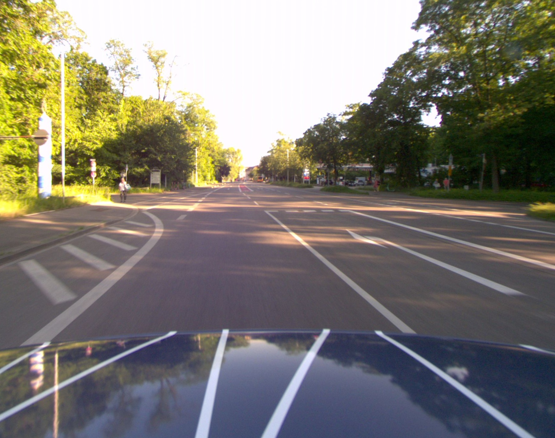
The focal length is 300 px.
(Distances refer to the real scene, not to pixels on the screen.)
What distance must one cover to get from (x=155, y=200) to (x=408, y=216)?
645 inches

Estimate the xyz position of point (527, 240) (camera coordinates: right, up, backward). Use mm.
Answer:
(6610, -488, -9589)

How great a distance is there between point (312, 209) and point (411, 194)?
69.0ft

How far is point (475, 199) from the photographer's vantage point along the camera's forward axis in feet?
96.9

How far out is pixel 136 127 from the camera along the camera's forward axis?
110 ft

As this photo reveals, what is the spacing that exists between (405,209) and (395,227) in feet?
25.9

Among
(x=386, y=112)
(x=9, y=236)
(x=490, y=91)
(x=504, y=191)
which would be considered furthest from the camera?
(x=386, y=112)

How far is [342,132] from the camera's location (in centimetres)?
3699

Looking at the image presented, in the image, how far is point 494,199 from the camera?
29061 mm

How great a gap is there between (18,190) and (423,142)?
3869 centimetres

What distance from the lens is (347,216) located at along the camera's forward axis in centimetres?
1342

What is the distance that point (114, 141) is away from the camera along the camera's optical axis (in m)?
29.3

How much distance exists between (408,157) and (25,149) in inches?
1527

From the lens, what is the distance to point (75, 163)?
29.9 m

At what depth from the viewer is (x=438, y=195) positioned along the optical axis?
3092 centimetres

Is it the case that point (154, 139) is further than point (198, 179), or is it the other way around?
point (198, 179)

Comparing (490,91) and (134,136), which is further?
(134,136)

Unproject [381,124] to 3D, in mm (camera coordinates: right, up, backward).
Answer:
(11795, 11239, -36414)

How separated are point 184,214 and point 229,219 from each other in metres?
3.11

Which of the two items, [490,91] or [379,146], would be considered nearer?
[490,91]

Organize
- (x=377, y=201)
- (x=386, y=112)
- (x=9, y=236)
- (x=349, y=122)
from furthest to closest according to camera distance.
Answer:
(x=349, y=122) → (x=386, y=112) → (x=377, y=201) → (x=9, y=236)

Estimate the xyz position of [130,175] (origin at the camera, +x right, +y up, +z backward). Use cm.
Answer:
(-1698, 486, -3148)

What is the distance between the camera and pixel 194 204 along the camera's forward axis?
18756 mm
